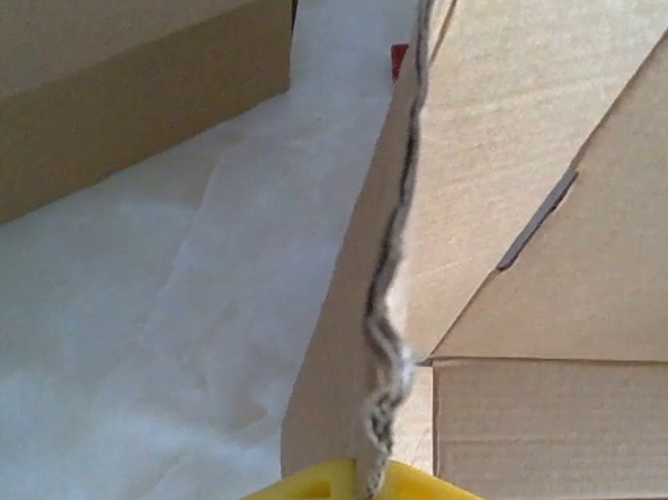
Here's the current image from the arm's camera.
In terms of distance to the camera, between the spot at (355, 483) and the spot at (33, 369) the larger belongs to the spot at (33, 369).
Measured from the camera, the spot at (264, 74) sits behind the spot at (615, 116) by 10.8 centimeters.
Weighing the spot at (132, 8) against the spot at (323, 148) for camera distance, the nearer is the spot at (132, 8).
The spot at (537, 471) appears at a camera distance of 20.2 centimeters.
